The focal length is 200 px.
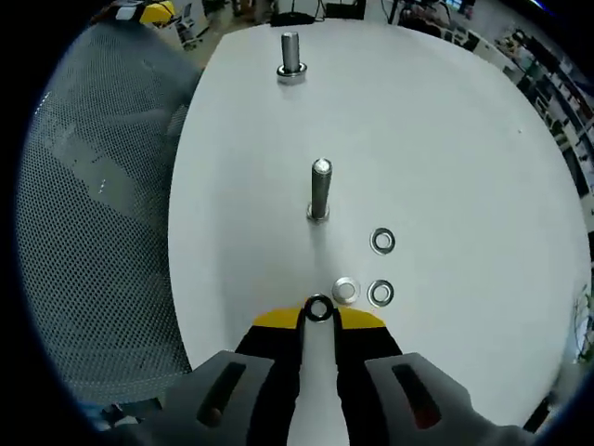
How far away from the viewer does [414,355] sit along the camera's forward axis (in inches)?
2.17

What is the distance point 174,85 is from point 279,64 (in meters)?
0.169

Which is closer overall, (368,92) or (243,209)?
(243,209)

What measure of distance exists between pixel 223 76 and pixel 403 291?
35.2 cm

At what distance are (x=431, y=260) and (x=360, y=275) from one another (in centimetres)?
6.2

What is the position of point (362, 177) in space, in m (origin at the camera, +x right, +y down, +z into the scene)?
(0.044, -0.038, 0.156)

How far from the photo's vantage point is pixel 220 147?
169mm

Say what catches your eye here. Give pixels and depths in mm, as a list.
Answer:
- washer [318,308]: 127 mm

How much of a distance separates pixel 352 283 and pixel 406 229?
61mm

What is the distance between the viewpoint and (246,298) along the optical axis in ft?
0.423

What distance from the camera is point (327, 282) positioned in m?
0.132

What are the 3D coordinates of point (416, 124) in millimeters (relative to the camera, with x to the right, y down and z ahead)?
(119, -110, 177)

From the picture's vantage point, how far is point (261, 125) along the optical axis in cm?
17.5

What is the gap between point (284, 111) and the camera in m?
0.181

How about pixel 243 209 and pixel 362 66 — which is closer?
pixel 243 209

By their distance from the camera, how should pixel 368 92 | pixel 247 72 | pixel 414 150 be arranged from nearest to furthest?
1. pixel 414 150
2. pixel 368 92
3. pixel 247 72

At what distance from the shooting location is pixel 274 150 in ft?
0.542

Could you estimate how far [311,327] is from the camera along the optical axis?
0.123 metres
